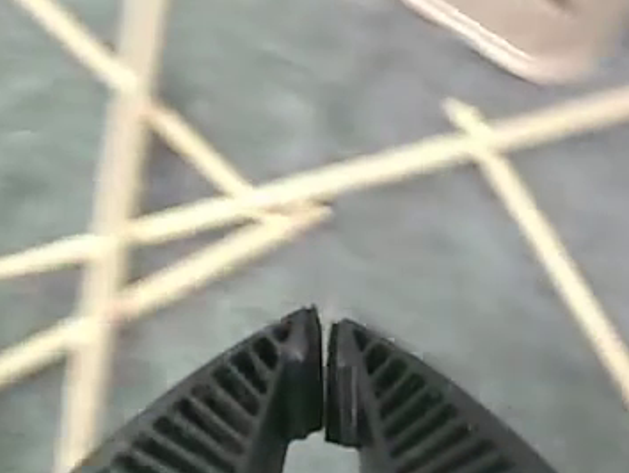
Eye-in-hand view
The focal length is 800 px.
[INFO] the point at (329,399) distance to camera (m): 0.13
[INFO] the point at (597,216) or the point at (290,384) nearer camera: point at (290,384)
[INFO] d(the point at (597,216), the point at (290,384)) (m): 0.13
